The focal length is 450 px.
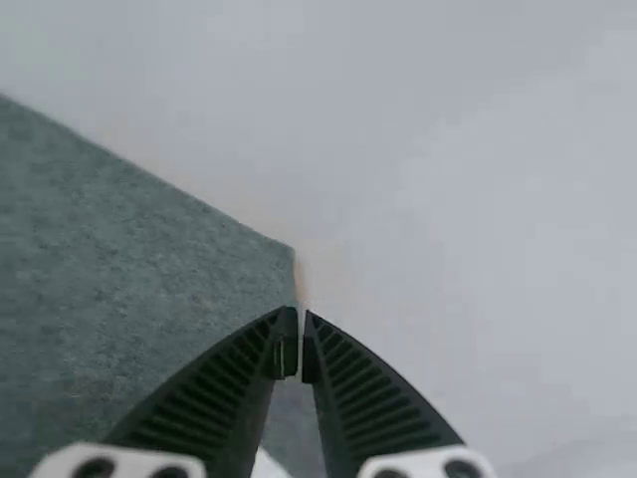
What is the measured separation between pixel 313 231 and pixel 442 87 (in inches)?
11.74

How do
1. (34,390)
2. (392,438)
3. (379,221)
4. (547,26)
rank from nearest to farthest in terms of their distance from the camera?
1. (392,438)
2. (34,390)
3. (547,26)
4. (379,221)

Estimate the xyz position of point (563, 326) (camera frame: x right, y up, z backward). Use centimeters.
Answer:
(37.8, -13.9, -72.2)

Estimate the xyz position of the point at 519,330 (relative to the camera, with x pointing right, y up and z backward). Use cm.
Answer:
(31.5, -15.0, -74.3)

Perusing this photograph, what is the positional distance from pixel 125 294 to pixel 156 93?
0.26m

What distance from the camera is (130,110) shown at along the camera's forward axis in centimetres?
56.5

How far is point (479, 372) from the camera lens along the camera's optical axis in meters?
0.79

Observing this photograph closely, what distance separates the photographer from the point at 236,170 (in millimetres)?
662

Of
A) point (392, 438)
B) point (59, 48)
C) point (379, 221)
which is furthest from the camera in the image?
point (379, 221)

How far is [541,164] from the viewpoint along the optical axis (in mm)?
638

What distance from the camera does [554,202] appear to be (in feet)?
2.15

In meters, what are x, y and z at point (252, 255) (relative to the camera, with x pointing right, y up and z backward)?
(-0.116, -0.025, -0.684)

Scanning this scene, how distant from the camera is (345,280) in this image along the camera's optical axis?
77.6 cm

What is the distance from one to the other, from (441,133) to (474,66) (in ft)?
0.32

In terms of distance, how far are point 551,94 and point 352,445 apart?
25.00 inches

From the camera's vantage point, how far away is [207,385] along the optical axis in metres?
0.10

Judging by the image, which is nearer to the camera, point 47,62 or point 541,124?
point 47,62

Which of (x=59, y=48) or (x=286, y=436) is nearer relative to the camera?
(x=59, y=48)

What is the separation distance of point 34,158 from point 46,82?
0.321 feet

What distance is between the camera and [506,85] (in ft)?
1.97

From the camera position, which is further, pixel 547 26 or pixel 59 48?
pixel 547 26

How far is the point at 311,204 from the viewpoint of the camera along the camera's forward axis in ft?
2.33

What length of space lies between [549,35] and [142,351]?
0.60 metres
